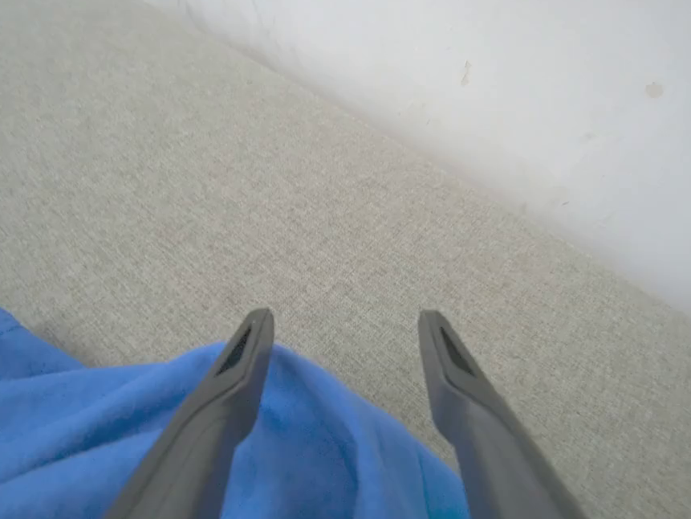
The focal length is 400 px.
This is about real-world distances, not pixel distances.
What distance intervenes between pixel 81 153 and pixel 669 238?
1.354 ft

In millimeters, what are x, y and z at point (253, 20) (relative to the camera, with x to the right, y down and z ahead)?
(-108, -279, 487)

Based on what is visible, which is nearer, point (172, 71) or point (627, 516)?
point (627, 516)

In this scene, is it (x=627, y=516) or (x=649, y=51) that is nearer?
(x=627, y=516)

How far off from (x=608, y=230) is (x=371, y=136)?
0.216 m

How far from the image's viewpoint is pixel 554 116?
0.305m

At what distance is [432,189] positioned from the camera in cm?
25.0

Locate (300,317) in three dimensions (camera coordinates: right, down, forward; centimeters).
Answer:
(-2.1, 2.7, 18.3)

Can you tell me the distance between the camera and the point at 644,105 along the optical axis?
258 mm

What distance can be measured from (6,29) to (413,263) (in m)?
0.407

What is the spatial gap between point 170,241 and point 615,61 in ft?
0.956

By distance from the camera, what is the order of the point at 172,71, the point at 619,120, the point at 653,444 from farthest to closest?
the point at 172,71
the point at 619,120
the point at 653,444

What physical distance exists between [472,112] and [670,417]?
27.6cm

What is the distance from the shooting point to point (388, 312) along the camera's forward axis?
0.617 feet

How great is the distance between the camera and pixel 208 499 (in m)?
0.063

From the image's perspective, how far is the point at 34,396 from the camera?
5.61 inches

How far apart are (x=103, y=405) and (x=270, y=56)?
1.550 feet

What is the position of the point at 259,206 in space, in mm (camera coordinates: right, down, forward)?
(-48, -30, 226)

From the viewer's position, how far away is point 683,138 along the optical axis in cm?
25.2

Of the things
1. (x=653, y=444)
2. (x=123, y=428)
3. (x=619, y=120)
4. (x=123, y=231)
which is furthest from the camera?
(x=619, y=120)

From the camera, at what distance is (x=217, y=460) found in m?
0.068

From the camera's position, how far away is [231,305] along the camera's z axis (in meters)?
0.185

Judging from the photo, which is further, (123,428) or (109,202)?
(109,202)
